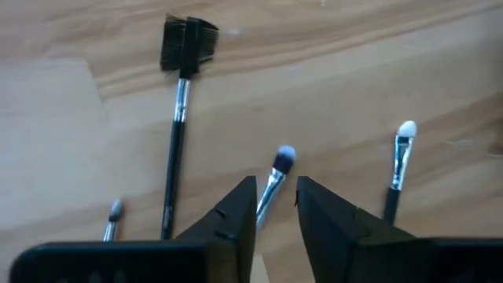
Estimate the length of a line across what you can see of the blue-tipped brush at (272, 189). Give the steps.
Physical span ≈ 5.1 cm
Edge pixels: (257, 229), (290, 146)
Span in pixels = sqrt((290 - 257)^2 + (229 - 146)^2) = 89 px
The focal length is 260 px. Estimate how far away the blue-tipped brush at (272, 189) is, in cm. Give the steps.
Distance from the camera = focal length * physical span / span in pixels = 260 * 5.1 / 89 = 14.9 cm
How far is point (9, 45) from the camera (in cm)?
12.0
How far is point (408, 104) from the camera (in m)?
0.14
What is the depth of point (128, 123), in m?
0.13
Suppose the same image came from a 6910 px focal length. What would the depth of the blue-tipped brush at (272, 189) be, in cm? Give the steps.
Distance from the camera = focal length * physical span / span in pixels = 6910 * 5.1 / 89 = 396.0 cm
